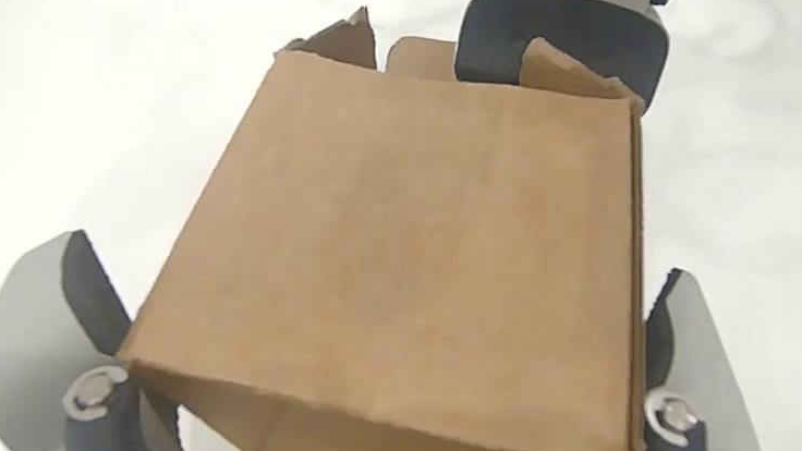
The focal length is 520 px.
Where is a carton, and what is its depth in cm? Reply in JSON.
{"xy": [405, 253], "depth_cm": 8.7}
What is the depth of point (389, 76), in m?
0.115
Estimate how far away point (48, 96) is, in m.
0.241
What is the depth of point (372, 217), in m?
0.092
